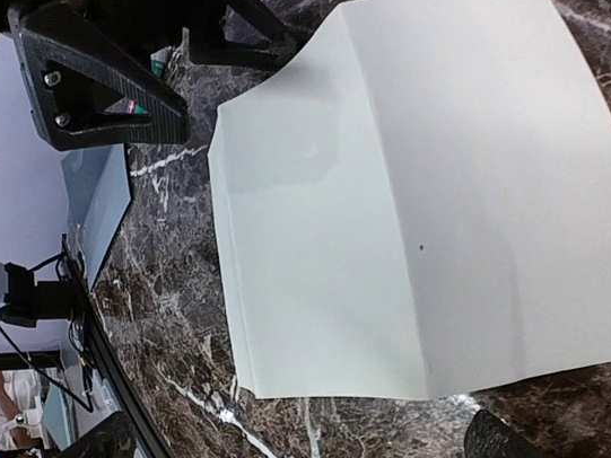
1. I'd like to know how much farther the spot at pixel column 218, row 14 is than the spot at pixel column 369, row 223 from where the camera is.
4 cm
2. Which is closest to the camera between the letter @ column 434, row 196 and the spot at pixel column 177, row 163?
The letter @ column 434, row 196
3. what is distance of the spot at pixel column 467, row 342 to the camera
11 cm
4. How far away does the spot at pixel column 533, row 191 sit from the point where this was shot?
10 cm
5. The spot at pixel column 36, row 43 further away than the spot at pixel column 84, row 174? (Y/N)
N
